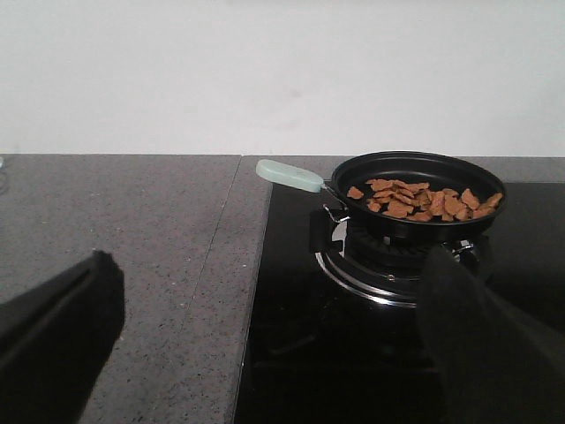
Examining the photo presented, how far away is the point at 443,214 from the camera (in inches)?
16.04

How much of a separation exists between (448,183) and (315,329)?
223mm

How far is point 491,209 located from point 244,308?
0.800ft

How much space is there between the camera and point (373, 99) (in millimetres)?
669

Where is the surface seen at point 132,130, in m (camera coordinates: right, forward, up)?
(-0.246, 0.712, 0.102)

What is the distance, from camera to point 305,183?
1.290 ft

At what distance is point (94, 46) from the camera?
2.119 ft

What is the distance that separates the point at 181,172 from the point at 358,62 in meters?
0.315

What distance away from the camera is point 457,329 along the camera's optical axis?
8.8 cm

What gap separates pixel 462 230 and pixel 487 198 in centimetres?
8.5

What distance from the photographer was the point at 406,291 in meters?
0.398

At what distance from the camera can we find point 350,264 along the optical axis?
0.431 m

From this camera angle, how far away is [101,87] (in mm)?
678

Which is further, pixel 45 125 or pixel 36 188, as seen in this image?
pixel 45 125

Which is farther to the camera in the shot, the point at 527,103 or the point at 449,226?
the point at 527,103

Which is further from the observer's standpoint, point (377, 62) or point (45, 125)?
point (45, 125)

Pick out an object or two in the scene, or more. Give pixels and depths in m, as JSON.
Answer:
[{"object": "frying pan", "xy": [415, 177], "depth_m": 0.495}, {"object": "meat", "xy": [424, 200], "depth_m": 0.427}, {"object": "grey table", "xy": [133, 230], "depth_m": 0.529}]

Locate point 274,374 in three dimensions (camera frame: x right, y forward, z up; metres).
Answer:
(-0.006, 0.338, -0.142)
